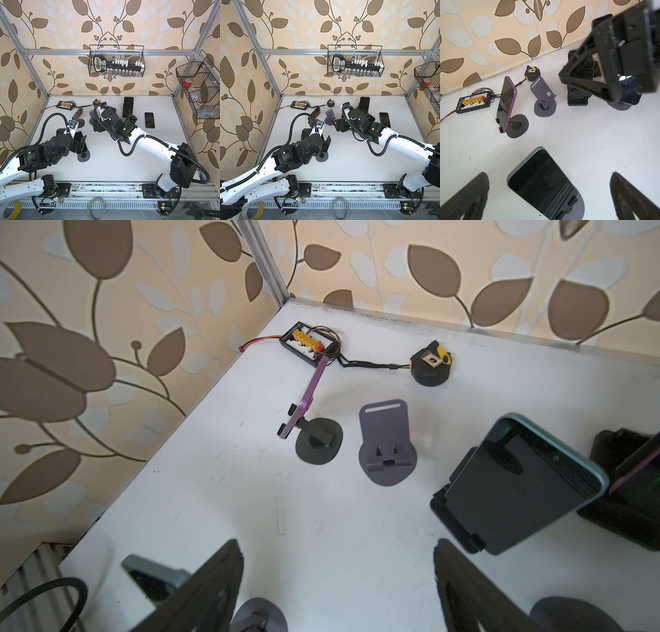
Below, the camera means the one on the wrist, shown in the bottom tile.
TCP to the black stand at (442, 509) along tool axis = 15.1 cm
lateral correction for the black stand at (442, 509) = Right 13.5 cm
